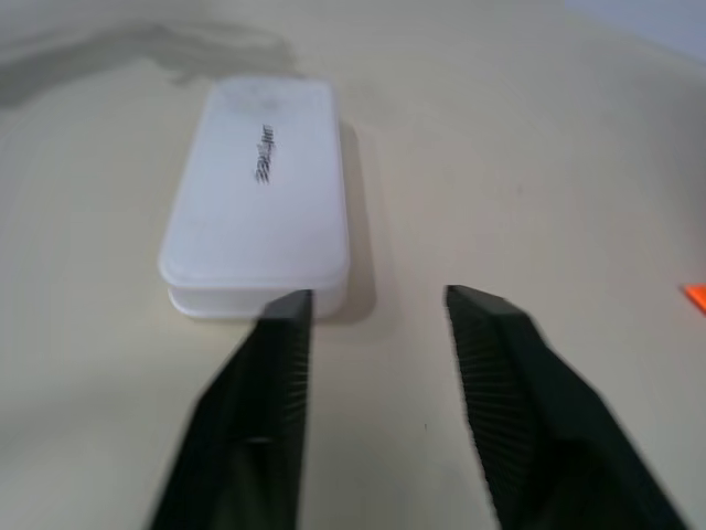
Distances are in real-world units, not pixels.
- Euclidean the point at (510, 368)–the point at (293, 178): 0.154 metres
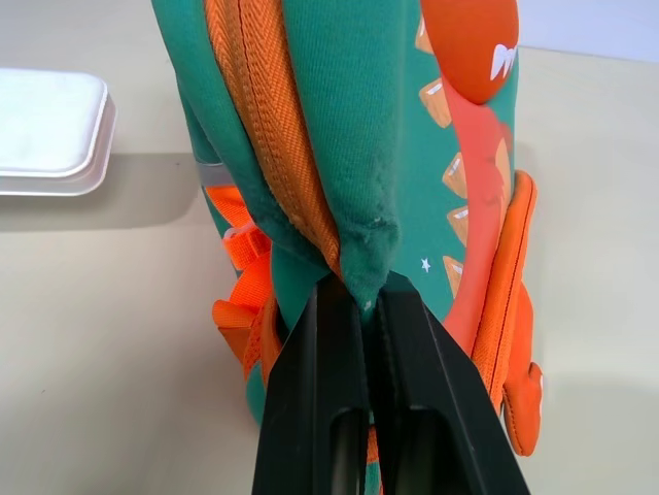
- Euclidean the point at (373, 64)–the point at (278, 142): 0.021 metres
